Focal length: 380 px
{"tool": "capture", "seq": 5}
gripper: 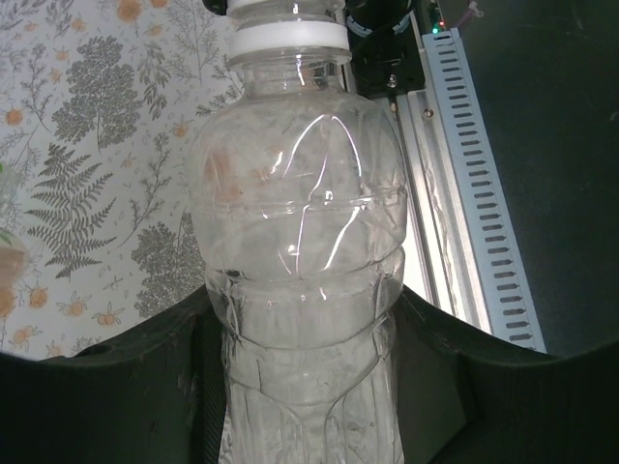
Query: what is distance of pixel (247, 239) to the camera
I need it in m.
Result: 0.091 meters
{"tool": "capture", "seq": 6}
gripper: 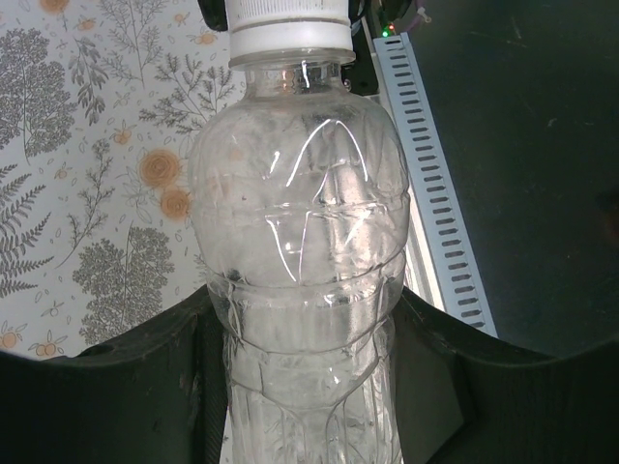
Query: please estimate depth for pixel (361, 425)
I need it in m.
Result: 0.100 meters
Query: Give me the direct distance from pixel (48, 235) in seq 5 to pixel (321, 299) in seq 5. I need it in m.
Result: 0.406 meters
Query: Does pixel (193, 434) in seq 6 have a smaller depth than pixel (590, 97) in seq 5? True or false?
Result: true
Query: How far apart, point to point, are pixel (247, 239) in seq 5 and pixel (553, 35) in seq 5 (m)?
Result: 0.469 meters
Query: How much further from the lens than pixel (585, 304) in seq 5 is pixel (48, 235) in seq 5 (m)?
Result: 0.065 meters
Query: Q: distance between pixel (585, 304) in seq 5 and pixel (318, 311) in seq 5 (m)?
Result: 0.341 meters
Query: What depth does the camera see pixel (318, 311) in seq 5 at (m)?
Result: 0.089 meters
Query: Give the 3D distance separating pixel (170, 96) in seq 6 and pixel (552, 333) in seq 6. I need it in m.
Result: 0.434 meters
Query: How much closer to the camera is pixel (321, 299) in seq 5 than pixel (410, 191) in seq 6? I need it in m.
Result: 0.282 meters
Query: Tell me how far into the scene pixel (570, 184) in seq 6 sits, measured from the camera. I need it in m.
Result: 0.377 meters
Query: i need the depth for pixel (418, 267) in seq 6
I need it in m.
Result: 0.352 meters
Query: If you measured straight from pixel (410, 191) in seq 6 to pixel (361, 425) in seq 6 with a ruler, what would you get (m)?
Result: 0.299 meters
